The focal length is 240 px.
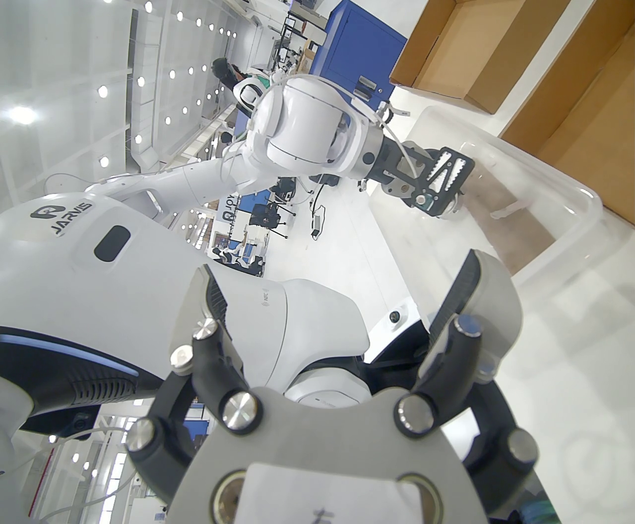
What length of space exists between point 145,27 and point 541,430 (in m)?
6.305

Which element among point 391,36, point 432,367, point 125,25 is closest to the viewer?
point 432,367

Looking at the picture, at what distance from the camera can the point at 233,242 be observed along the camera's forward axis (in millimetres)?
4232

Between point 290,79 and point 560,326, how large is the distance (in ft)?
1.300

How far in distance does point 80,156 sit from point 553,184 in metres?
5.516

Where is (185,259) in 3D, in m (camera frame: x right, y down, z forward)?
(-0.219, 0.014, 0.363)

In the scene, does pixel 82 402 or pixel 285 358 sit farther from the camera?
pixel 285 358

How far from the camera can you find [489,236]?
0.330 metres

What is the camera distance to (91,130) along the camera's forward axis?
3.526 meters

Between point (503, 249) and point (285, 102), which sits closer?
point (285, 102)

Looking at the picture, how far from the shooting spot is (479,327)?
74 mm

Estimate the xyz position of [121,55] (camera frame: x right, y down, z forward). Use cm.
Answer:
(-341.5, -326.0, 352.3)

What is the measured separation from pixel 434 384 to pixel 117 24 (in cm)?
577.6

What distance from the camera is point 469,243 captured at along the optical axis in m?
0.357

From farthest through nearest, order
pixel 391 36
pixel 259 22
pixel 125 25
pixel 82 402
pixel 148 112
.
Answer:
pixel 259 22, pixel 148 112, pixel 125 25, pixel 391 36, pixel 82 402

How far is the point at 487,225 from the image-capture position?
336mm

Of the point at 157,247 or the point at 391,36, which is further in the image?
the point at 391,36

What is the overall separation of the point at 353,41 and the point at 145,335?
159.2 centimetres

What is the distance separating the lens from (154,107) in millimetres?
4673

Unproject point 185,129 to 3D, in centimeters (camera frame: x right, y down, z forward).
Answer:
(-361.4, -314.1, 588.2)

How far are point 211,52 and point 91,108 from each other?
3.623 m

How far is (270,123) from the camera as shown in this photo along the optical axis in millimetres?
270

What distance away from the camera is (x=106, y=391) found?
26.4 centimetres
